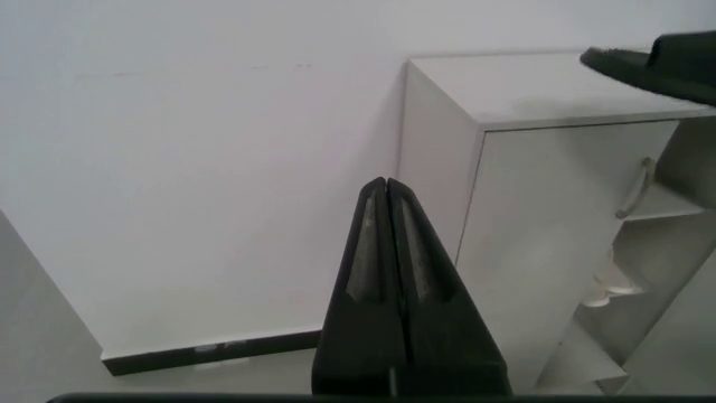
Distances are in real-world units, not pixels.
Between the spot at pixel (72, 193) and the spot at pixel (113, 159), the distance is 108 mm.
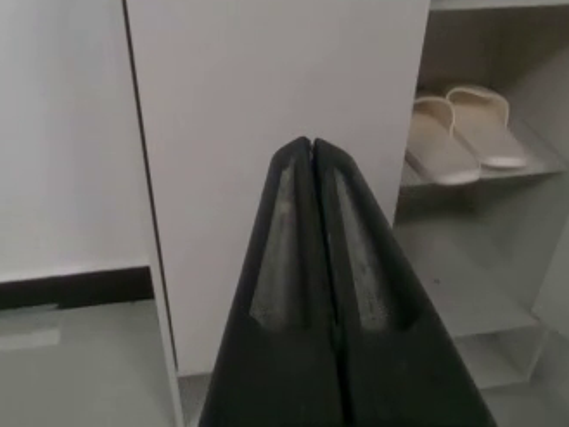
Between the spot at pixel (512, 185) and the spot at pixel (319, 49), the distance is 465 mm.
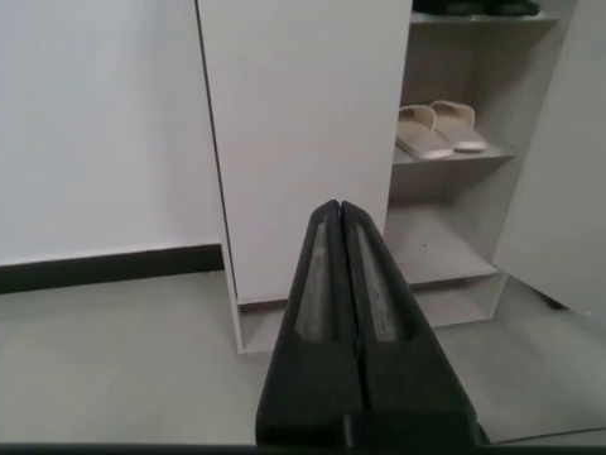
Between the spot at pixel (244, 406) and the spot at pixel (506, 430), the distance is 453 mm.
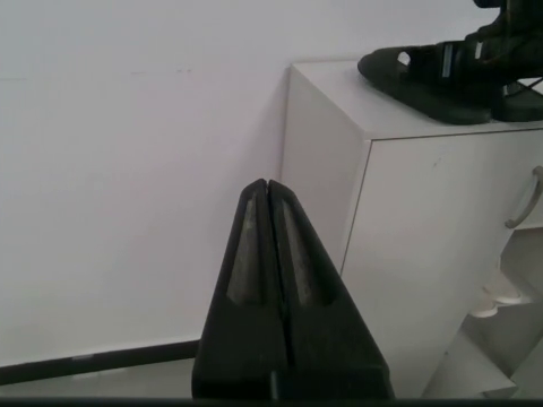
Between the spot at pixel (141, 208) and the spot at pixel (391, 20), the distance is 539 mm.
